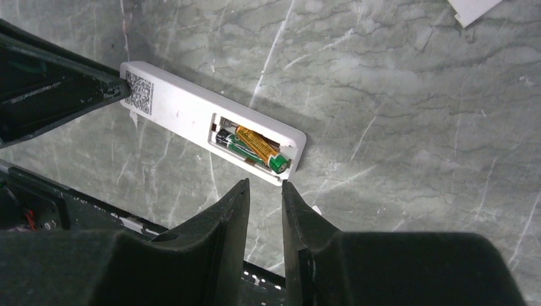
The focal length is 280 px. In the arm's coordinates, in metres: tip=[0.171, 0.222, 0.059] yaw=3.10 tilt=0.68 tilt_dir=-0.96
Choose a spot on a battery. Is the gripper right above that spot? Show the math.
Battery: pixel (273, 159)
Going straight down, the gripper lands at: (289, 165)
Offset right in the image ≈ -0.010 m
Offset up in the image ≈ 0.004 m
Image right, in the arm's axes = (cos(yaw), sin(yaw)) = (cos(3.10), sin(3.10)) = (-0.999, 0.042)
Image up, in the arm's axes = (-sin(yaw), cos(yaw)) = (-0.042, -0.999)
Move = offset right × image right + offset up × image up = -0.010 × (-0.999, 0.042) + 0.004 × (-0.042, -0.999) = (0.010, -0.004) m
New position = tip + move = (0.171, 0.222) + (0.010, -0.004) = (0.181, 0.218) m
Length of the move = √(0.010² + (-0.004)²) = 0.011 m
Lined up (within 0.02 m)? 0.011 < 0.02, so yes
